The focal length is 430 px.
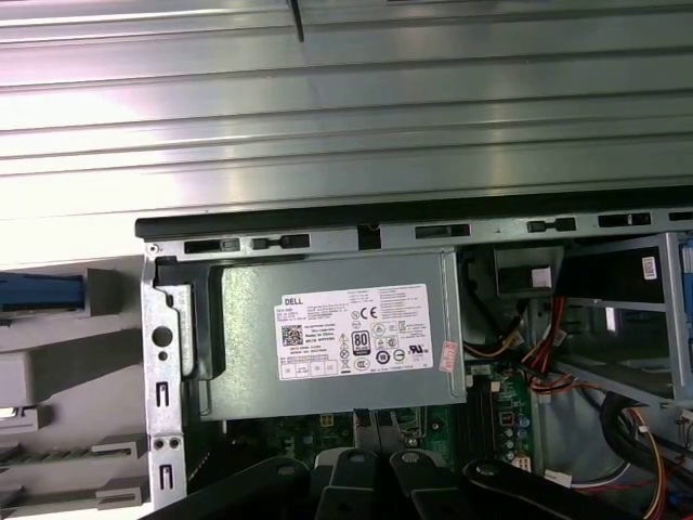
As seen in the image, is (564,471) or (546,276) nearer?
(546,276)

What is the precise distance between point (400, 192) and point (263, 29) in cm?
19.3

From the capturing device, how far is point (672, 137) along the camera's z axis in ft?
1.270

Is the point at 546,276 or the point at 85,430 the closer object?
the point at 546,276

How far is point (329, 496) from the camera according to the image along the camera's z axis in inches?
3.38

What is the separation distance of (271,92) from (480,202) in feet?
0.821

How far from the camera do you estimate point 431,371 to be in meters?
0.215

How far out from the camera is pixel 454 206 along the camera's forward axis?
21.1 cm

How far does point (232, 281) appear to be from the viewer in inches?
8.45

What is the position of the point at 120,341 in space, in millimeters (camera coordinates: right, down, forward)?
(-178, 60, 335)

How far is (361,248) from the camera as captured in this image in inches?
8.20

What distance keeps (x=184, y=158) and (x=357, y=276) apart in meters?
0.244

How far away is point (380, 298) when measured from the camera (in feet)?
0.708

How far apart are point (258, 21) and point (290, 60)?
4.7 centimetres

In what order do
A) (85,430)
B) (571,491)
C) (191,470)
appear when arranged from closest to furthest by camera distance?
(571,491), (191,470), (85,430)

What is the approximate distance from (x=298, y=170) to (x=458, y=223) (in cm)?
20.7

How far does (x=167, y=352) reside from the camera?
0.199 metres

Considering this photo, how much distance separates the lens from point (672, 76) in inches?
15.34

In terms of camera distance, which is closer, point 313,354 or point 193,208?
point 313,354

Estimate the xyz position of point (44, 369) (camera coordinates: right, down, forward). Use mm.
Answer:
(-168, 58, 236)

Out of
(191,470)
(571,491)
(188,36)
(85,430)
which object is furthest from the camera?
(188,36)

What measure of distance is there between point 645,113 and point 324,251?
1.190 feet

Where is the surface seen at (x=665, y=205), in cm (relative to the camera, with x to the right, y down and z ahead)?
(15.9, -3.0, 21.1)
